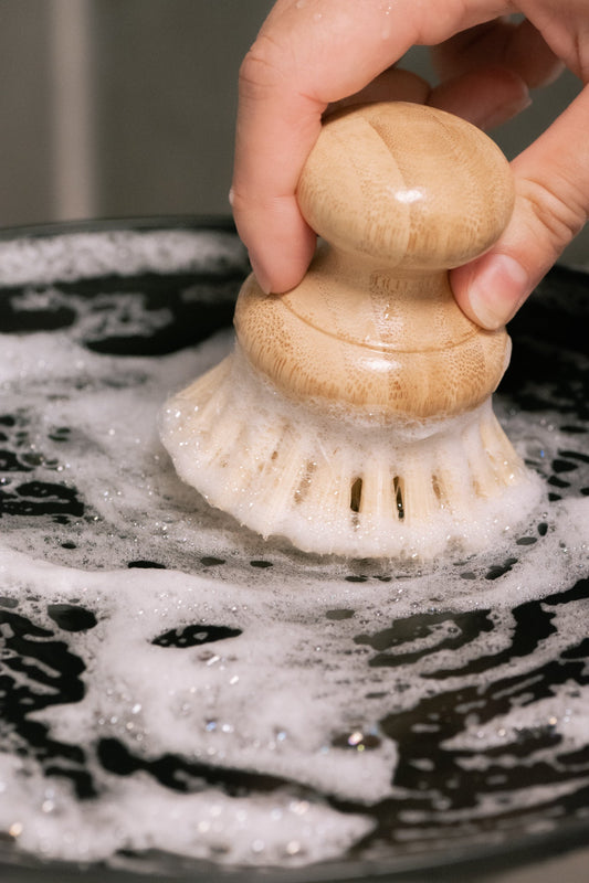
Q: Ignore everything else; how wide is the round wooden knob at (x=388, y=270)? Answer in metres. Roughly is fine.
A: It measures about 0.05 metres.
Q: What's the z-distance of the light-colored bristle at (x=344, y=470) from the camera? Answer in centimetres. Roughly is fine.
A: 25 centimetres from the camera.
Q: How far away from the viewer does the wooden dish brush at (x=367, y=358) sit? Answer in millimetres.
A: That's 241 millimetres.
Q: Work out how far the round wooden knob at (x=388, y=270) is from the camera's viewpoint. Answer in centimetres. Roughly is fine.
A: 24 centimetres or so.
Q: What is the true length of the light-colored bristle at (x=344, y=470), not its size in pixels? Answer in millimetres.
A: around 61 millimetres
